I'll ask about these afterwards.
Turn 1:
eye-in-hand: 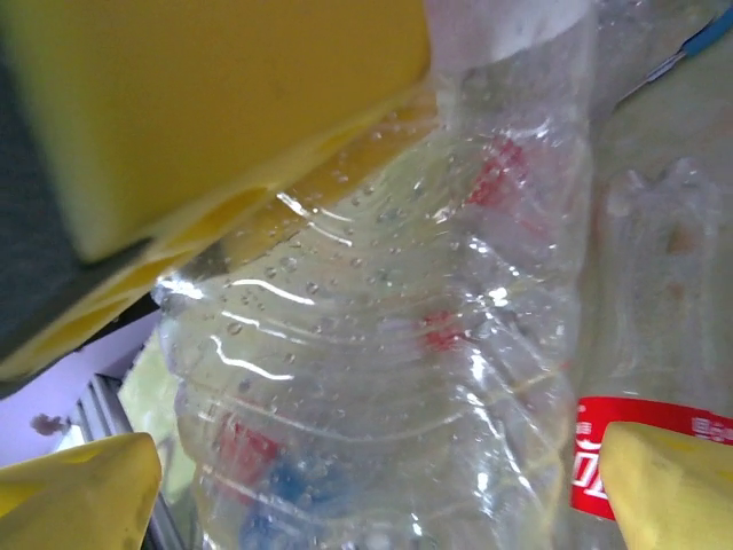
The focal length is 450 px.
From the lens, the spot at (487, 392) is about 262mm away.
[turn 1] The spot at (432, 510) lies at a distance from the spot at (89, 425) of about 534mm.
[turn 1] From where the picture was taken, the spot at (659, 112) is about 277mm away.
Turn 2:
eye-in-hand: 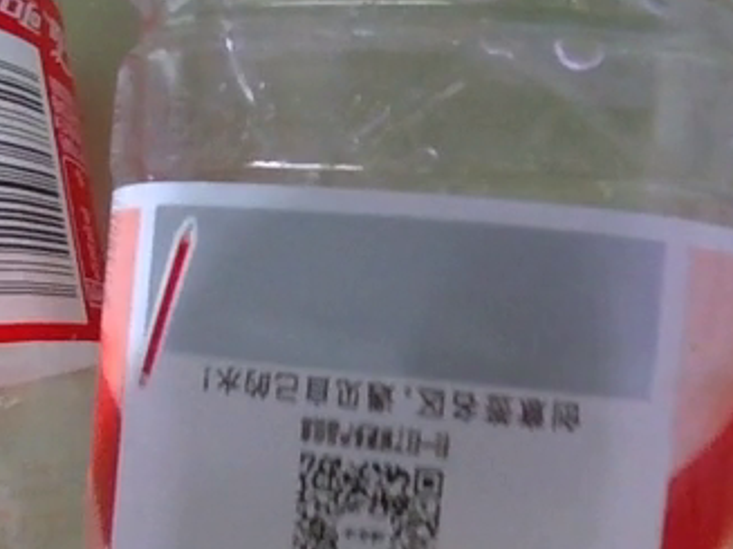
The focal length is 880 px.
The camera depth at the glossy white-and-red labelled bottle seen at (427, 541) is 63mm.
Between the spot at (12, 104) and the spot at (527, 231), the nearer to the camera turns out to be the spot at (527, 231).
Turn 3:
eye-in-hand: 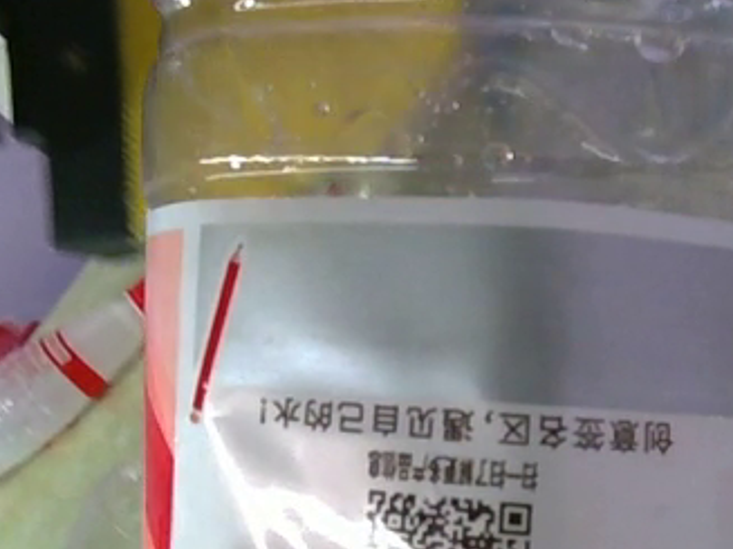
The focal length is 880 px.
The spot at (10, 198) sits 732mm from the camera.
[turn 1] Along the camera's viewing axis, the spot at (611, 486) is 89mm out.
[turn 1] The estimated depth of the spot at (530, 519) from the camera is 229mm.
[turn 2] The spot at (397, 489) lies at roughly 64mm from the camera.
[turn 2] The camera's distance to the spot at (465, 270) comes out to 65mm.
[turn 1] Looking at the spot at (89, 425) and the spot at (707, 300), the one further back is the spot at (89, 425).
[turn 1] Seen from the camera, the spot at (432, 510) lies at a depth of 257mm.
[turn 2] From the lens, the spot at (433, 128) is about 68mm away.
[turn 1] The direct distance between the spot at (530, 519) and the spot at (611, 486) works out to 166mm.
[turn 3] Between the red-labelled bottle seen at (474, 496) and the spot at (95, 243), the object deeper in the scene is the spot at (95, 243).
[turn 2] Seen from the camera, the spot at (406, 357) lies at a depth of 65mm.
